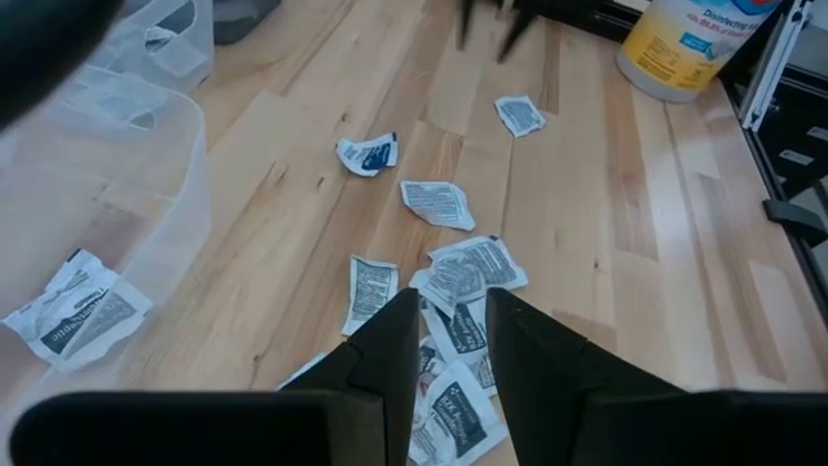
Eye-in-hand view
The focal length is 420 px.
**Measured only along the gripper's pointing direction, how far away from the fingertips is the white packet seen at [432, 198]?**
206 mm.

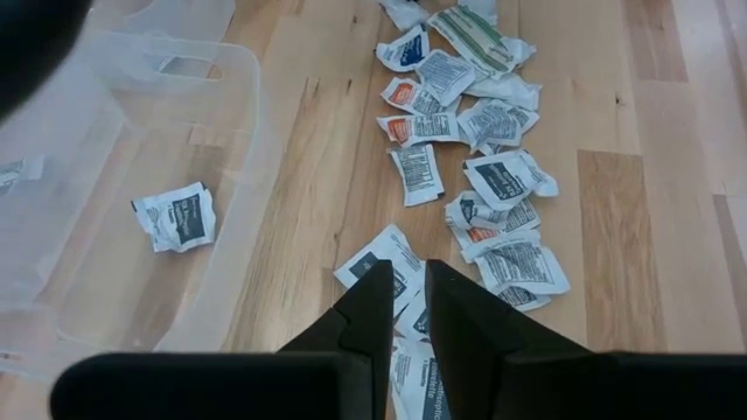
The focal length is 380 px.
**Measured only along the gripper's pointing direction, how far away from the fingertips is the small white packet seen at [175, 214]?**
155 mm.

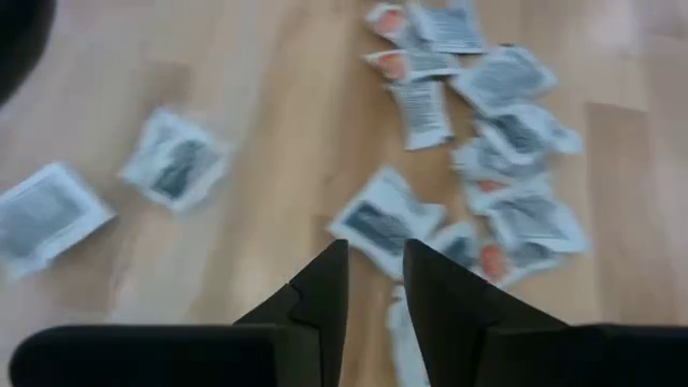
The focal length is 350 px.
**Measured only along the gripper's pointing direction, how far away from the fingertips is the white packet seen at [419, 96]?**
137 mm.

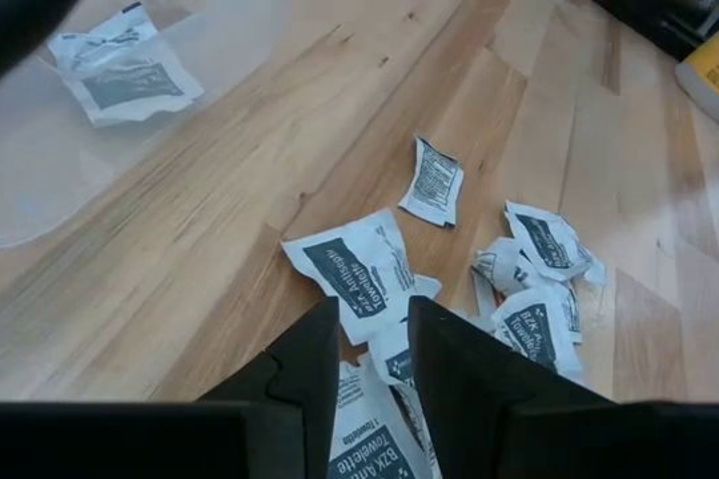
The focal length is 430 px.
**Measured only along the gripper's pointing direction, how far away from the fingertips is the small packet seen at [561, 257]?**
106 mm.

